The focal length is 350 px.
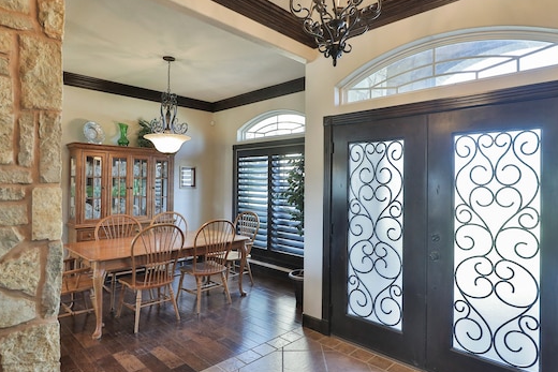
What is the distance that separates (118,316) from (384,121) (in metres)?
3.36

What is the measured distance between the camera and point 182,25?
11.0 feet

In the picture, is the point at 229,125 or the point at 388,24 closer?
the point at 388,24

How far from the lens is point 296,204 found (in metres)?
4.33

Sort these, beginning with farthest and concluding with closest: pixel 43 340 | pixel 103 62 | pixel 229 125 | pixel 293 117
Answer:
pixel 229 125
pixel 293 117
pixel 103 62
pixel 43 340

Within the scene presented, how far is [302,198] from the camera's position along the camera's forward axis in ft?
14.1

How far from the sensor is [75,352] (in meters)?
3.04

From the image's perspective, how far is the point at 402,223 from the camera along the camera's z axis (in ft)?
9.15

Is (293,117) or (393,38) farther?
(293,117)

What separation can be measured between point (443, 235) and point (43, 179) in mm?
2470

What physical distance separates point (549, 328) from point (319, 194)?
2006 millimetres

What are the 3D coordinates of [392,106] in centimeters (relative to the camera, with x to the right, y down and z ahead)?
(94, -66, 285)

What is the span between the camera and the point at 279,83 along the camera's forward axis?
17.4 feet

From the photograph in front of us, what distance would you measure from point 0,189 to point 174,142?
3178 mm

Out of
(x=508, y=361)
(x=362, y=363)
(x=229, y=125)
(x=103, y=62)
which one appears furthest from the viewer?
(x=229, y=125)

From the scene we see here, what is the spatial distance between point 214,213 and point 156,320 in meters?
3.00

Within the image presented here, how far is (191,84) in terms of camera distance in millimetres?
5364

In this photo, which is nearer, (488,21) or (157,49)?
(488,21)

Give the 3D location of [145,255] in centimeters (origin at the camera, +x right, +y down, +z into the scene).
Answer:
(-134, 70, 356)

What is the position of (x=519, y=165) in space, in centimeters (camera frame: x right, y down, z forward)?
(159, -13, 223)

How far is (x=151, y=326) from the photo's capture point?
3.59 metres

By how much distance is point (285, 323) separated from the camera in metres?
3.64

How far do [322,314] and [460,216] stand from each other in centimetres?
163
